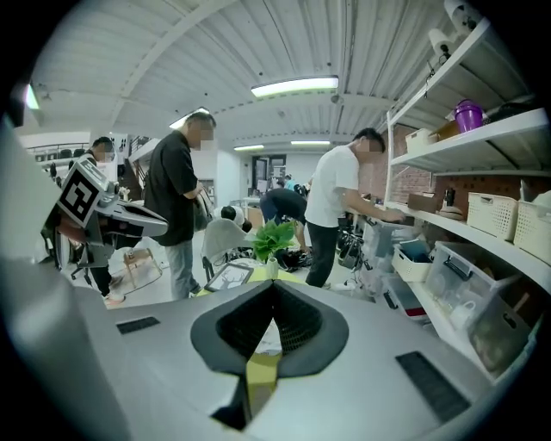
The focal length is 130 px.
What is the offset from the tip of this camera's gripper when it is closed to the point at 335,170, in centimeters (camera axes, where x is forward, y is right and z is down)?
(66.5, 39.2, -35.5)

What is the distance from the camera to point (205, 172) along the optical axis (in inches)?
173.85

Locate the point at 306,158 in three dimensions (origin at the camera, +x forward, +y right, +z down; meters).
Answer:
(4.918, 1.214, -2.374)

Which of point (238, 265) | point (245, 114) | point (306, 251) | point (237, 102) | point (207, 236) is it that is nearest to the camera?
point (238, 265)

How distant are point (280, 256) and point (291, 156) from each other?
448.8 centimetres

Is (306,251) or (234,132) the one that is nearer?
(306,251)

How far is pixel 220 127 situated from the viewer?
139.90 inches

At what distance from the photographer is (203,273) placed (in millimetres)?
1547

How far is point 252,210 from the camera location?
3381 mm

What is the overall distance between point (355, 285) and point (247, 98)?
12.806 feet

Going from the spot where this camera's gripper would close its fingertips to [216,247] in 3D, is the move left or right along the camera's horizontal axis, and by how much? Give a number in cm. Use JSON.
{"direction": "left", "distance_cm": 50.8}

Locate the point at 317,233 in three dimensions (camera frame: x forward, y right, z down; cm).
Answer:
(93.5, 30.7, 13.0)

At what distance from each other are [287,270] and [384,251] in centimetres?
111.3

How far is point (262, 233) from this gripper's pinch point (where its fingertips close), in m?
0.37

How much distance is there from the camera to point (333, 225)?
0.89 metres

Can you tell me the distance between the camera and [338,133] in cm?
378.4

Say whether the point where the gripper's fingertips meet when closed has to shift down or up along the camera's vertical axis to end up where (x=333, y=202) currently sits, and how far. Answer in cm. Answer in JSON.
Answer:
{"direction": "up", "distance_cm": 14.6}

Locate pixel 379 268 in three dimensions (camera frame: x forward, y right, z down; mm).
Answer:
(920, 911, 458)

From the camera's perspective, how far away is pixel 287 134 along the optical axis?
4.45 m

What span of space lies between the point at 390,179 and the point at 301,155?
441.3 cm

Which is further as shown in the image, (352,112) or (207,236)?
(352,112)

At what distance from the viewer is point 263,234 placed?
0.47 meters

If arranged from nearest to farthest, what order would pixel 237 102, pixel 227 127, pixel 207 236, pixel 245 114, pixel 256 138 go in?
1. pixel 207 236
2. pixel 237 102
3. pixel 245 114
4. pixel 227 127
5. pixel 256 138

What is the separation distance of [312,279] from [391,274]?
27.72 inches

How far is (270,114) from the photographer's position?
296.4 cm

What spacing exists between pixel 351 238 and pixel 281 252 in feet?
4.09

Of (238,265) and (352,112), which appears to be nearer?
(238,265)
